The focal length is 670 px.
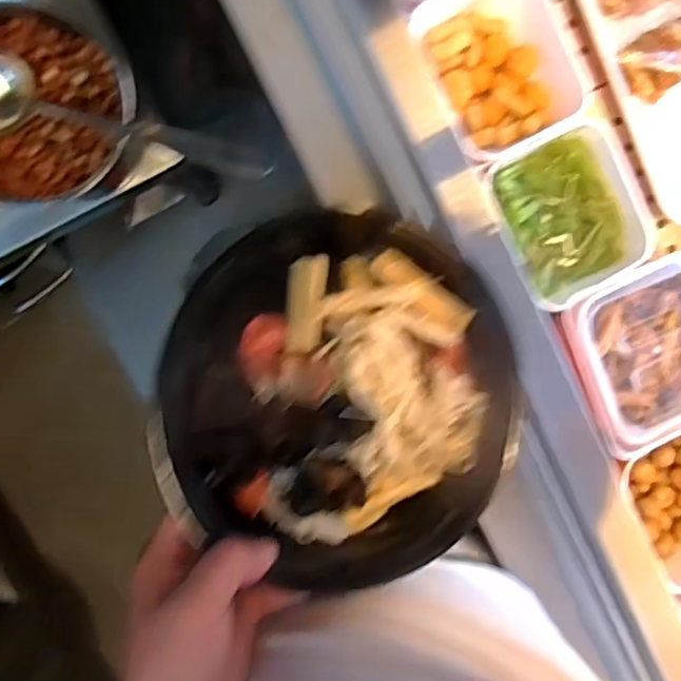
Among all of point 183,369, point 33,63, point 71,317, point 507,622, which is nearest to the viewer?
point 183,369

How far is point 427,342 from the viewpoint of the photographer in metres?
0.444

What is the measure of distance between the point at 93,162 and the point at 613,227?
482 mm

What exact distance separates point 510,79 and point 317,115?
0.263m

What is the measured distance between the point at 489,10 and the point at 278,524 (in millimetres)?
532

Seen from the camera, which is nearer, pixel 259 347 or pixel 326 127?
pixel 259 347

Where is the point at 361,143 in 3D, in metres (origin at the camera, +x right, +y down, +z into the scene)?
(0.017, -0.150, 0.503)

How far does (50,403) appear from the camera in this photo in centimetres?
154.8

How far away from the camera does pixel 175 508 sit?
40.3cm

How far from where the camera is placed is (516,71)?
25.80 inches

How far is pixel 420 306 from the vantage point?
0.442 meters

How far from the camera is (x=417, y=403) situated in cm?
43.6

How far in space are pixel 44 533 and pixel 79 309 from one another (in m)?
0.515

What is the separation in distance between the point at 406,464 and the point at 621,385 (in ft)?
0.978

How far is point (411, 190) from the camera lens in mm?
508

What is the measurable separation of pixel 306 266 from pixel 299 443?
11.6 cm

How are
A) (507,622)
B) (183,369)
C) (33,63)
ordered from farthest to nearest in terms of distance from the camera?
1. (33,63)
2. (507,622)
3. (183,369)

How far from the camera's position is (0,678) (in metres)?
1.233

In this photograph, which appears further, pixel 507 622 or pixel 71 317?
pixel 71 317

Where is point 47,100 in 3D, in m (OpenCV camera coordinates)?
(-0.239, -0.198, 0.557)

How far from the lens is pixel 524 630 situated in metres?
0.490

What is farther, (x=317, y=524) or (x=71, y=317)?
(x=71, y=317)

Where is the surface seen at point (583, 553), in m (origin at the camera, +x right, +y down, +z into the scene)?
(0.200, 0.174, 0.544)
